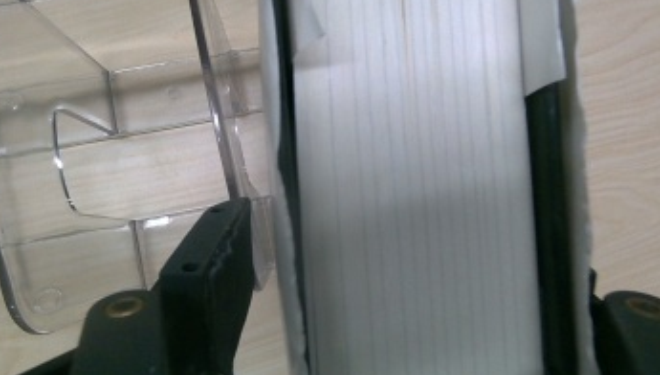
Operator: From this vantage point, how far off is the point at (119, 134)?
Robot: The point at (119, 134) appears at a camera distance of 255 millimeters.
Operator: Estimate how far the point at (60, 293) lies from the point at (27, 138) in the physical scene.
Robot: As the crow flies, the point at (27, 138) to the point at (60, 293) is 98 millimeters.
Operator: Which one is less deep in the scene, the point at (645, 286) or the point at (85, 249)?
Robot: For the point at (645, 286) versus the point at (85, 249), closer to the camera is the point at (85, 249).
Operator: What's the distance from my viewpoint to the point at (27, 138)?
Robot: The point at (27, 138) sits 247 millimeters from the camera.
